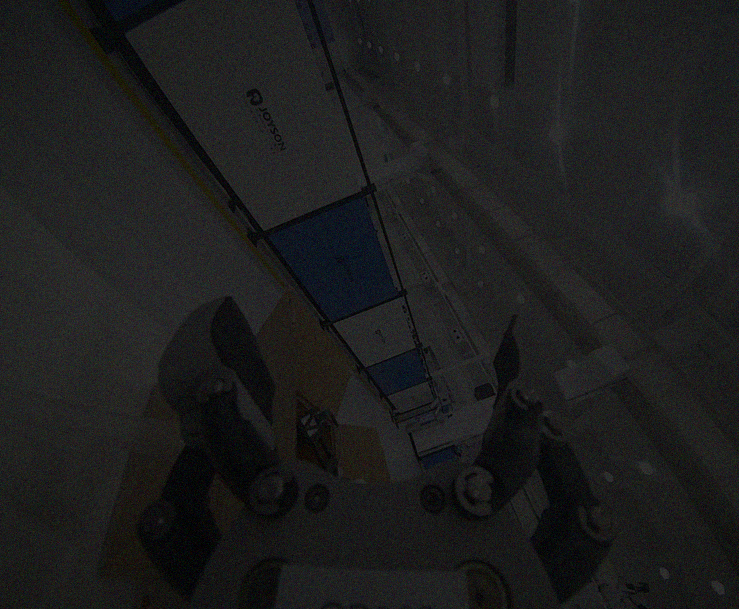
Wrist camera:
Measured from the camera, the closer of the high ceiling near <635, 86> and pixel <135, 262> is pixel <135, 262>.
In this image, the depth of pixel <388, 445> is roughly four hundred sixty-four centimetres.
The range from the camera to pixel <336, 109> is two hundred one centimetres.
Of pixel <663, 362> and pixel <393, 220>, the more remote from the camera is pixel <393, 220>.
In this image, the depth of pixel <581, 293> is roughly six hundred seven centimetres.
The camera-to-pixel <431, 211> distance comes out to nine hundred fourteen centimetres.
